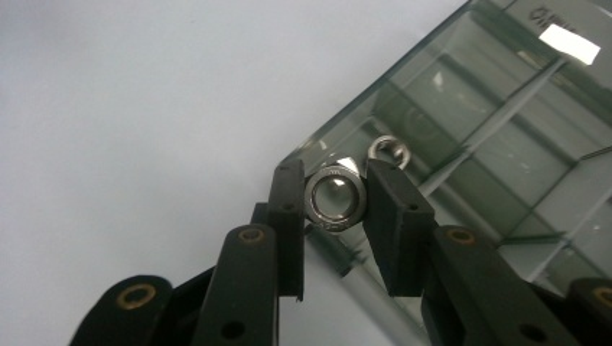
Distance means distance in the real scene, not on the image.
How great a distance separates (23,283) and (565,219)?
0.878ft

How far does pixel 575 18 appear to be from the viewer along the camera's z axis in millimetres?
180

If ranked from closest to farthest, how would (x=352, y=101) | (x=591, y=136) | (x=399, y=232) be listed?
(x=399, y=232), (x=352, y=101), (x=591, y=136)

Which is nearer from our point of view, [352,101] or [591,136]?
[352,101]

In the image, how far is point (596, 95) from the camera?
142 millimetres

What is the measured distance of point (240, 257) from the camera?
6.4cm

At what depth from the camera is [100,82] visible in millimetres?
189

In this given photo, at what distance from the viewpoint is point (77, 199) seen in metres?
0.17

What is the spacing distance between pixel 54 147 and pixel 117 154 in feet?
0.13

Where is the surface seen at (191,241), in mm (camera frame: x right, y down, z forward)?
(-60, 36, 165)

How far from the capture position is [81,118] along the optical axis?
184mm

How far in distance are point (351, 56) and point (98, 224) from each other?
0.17 m

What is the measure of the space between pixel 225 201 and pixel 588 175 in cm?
18.2

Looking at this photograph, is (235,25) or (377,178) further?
(235,25)

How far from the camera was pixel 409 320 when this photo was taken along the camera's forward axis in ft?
0.50

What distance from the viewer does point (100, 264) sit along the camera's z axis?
0.16 metres

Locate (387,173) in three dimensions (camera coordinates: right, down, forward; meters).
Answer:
(0.024, 0.000, 0.092)
